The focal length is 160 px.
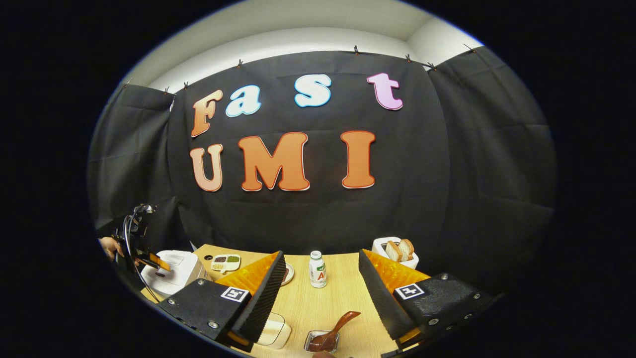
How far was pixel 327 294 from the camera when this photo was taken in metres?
0.438

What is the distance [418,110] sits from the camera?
70.2 cm

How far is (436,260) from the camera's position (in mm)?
681

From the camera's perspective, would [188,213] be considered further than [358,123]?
Yes

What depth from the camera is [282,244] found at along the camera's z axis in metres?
0.816

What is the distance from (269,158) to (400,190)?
688 millimetres

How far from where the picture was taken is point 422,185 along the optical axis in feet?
2.417

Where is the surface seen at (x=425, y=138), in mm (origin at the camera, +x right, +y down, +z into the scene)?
(588, -274, 715)

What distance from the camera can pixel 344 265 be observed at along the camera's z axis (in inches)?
24.60

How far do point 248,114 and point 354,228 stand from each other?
894mm

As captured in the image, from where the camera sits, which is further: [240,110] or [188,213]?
[188,213]

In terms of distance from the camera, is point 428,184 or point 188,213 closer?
point 428,184

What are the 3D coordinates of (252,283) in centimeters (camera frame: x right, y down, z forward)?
(-4.7, 8.0, 8.3)

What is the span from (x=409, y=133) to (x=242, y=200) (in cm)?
98.9

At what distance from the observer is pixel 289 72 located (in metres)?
0.693

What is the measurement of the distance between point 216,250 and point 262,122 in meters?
0.885

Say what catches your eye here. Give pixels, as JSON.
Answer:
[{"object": "cooker", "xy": [171, 271]}, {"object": "pale box", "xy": [273, 330]}, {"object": "wooden spoon", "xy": [340, 322]}, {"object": "small clear holder", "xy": [320, 342]}]

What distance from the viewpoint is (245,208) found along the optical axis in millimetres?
797
